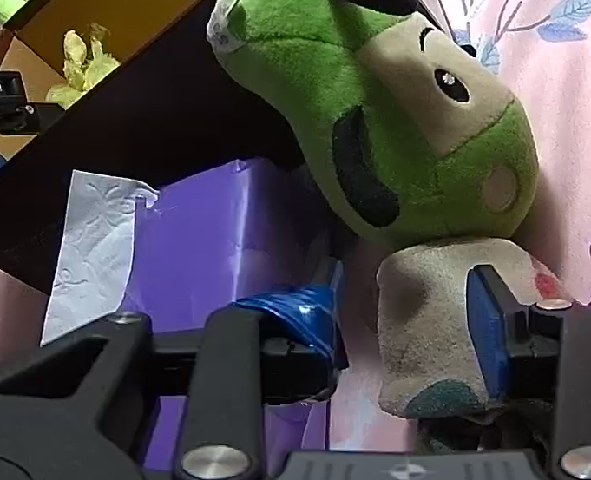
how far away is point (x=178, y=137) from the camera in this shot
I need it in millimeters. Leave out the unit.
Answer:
304
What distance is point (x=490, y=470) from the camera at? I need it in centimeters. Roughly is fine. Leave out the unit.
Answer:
6
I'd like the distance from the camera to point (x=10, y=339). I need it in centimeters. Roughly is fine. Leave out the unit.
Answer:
50
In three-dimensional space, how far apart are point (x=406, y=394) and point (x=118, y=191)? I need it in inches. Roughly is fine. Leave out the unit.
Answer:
6
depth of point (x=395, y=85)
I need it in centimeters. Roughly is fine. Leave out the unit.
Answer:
20
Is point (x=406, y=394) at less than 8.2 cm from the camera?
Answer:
No
